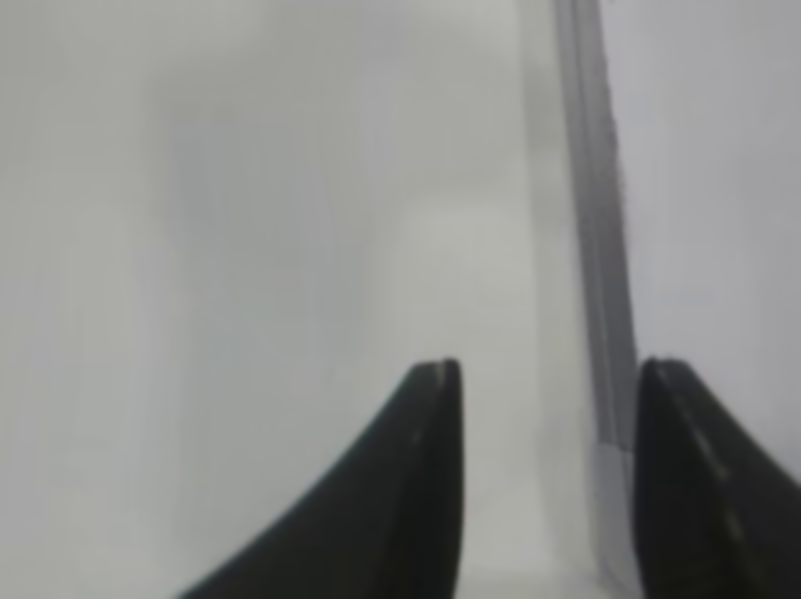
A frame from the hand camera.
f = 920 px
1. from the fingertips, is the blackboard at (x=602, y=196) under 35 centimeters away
yes
